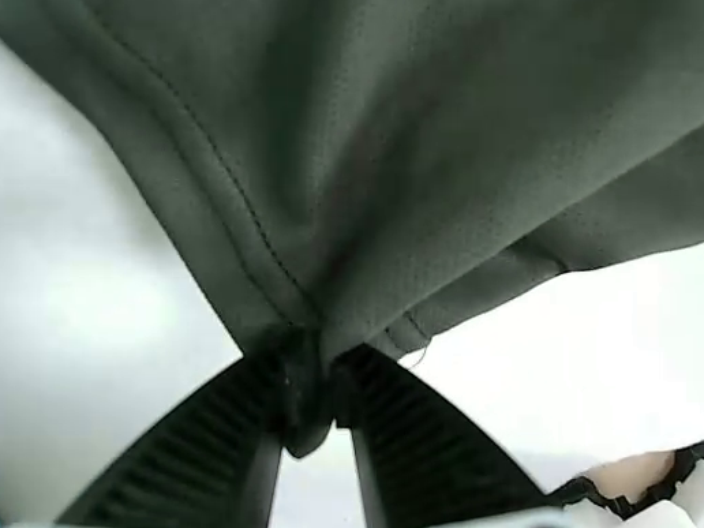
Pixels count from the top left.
Q: Tell me how far into the scene the spot at pixel (455,381) sits, measured from the camera. A rough figure will do. Write numbers in words.
A: Two hundred two millimetres
Q: Estimate the camera's range to the spot at pixel (528,279). A rough figure will do. Write numbers in words.
A: One hundred seventy millimetres
Q: Please report the distance between the lens and the spot at pixel (341,381). A rough figure will do. Write numbers in words.
A: One hundred sixteen millimetres
Q: Is the spot at pixel (351,343) farther from the camera than the spot at pixel (0,298), or is it the other way around?
A: The spot at pixel (0,298)
Q: From the camera, how far is the spot at pixel (319,374)? A rough figure will do. Write numbers in words.
A: One hundred twenty-five millimetres
Q: what is distance of the spot at pixel (269,370) to the camera
A rough figure will do. Write numbers in words.
A: One hundred sixteen millimetres
Q: I'd like to know the distance between the spot at pixel (351,343) and the spot at pixel (269,370). A rough figure will do. Write numbers in words.
A: Twenty millimetres
